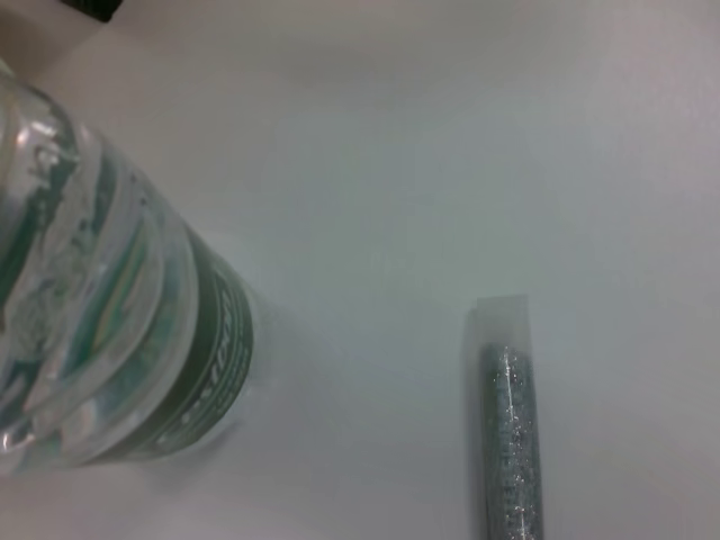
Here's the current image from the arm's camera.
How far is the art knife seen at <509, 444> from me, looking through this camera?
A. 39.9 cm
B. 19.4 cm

B.

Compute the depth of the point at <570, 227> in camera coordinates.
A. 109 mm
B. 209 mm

B.

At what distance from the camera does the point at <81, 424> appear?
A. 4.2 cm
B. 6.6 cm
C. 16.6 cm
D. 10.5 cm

D.

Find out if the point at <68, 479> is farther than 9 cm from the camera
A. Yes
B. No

A.

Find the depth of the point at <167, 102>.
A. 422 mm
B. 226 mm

B.

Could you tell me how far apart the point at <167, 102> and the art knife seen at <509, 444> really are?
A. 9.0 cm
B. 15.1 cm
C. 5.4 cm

B.

